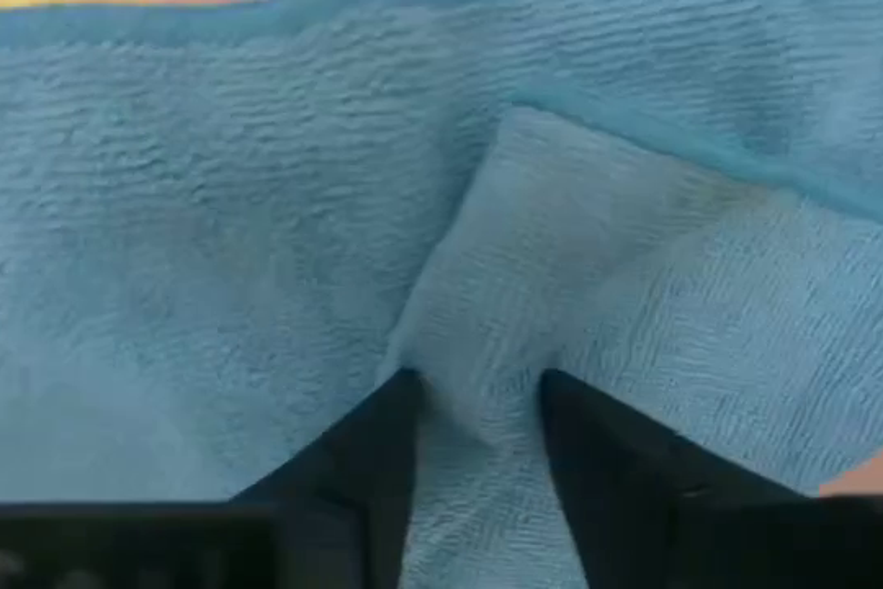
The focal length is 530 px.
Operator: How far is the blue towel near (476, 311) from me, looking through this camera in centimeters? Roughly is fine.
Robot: 10 centimeters
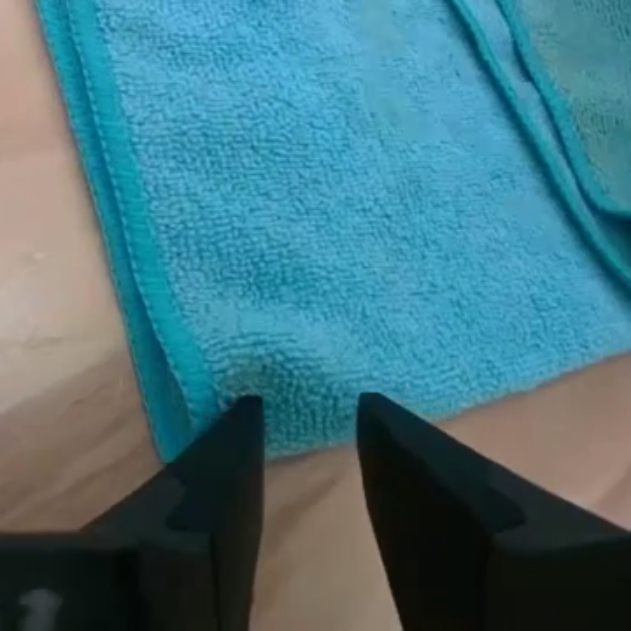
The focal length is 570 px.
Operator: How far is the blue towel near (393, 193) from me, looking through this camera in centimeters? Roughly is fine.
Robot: 15 centimeters
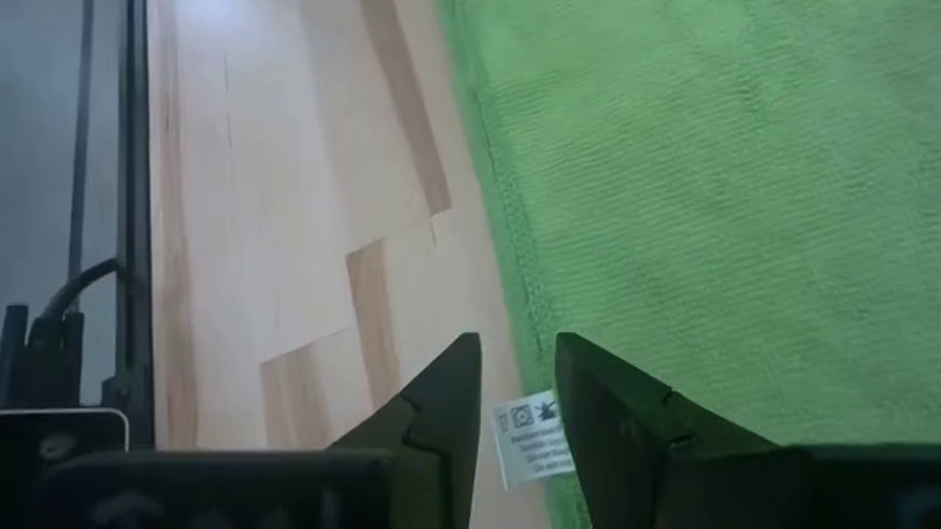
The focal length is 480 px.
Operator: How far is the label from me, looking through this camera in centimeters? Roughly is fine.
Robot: 13 centimeters
